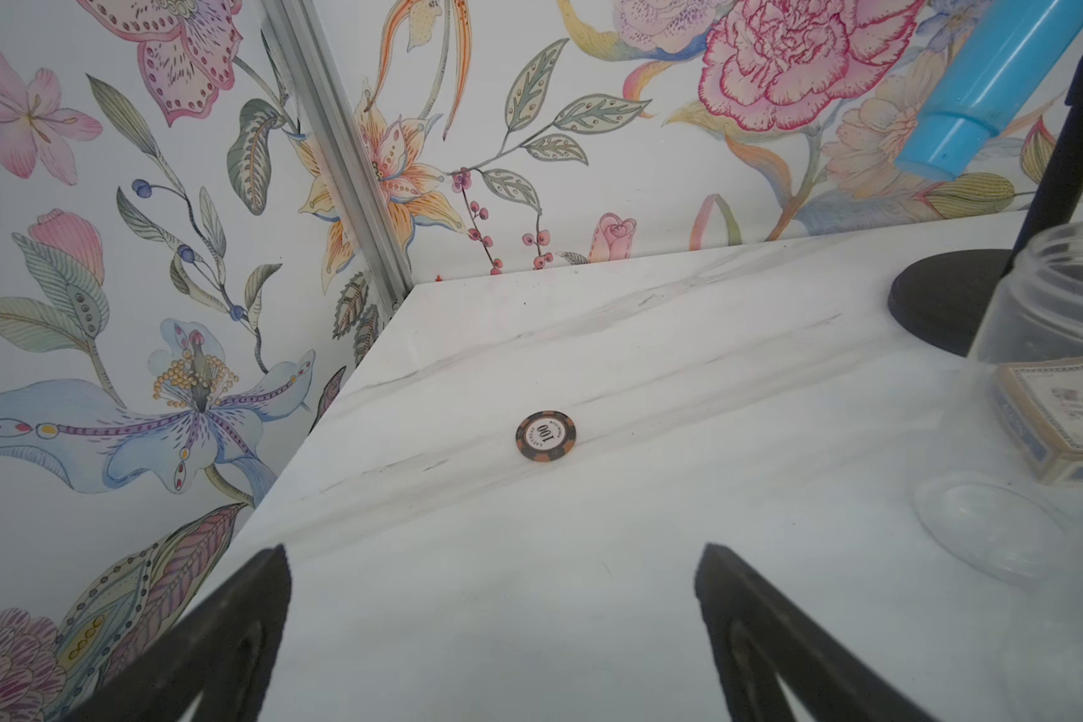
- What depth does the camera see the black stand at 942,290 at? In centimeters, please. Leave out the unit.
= 27.3
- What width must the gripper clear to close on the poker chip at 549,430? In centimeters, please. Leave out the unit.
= 4.0
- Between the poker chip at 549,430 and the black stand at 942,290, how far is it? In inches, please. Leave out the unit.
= 10.5
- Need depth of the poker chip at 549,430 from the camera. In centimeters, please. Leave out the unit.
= 28.5
